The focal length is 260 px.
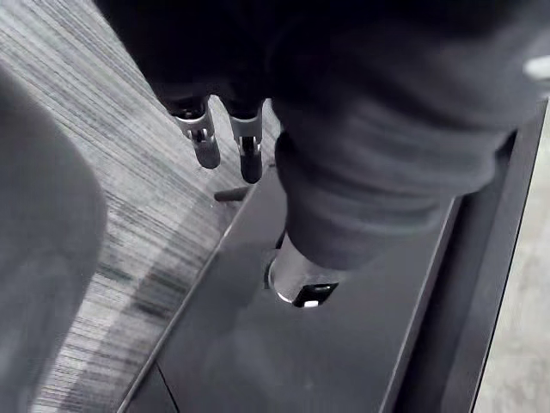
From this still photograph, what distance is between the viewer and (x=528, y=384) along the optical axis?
12.0 cm

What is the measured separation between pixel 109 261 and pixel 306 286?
57.6cm

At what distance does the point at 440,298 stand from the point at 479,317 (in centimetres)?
2.1

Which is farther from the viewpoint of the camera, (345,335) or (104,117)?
(104,117)

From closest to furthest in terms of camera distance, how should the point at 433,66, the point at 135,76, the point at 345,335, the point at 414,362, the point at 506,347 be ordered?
the point at 433,66 → the point at 506,347 → the point at 414,362 → the point at 345,335 → the point at 135,76

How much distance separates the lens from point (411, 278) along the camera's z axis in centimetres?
18.6

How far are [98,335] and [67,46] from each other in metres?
0.57

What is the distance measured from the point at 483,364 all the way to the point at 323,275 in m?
0.11

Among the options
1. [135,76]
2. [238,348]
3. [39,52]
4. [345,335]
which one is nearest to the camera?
[345,335]

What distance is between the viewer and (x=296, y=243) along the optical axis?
0.305 feet

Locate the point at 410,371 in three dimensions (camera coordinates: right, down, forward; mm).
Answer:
(77, 92, 157)

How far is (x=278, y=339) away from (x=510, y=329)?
0.556 feet

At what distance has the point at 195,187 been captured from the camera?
2.145 ft

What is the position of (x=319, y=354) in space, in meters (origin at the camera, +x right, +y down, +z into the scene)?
(0.029, 0.107, 0.204)

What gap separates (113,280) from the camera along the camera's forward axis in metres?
0.56

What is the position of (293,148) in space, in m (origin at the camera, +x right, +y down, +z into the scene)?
(0.003, -0.017, 0.067)

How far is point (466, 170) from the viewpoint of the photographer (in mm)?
62

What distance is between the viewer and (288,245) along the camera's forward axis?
0.339 feet

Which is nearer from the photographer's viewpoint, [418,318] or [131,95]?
[418,318]

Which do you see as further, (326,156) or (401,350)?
(401,350)

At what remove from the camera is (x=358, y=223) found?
2.92 inches

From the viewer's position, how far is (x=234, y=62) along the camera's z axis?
7.3 centimetres

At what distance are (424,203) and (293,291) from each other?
0.07 metres
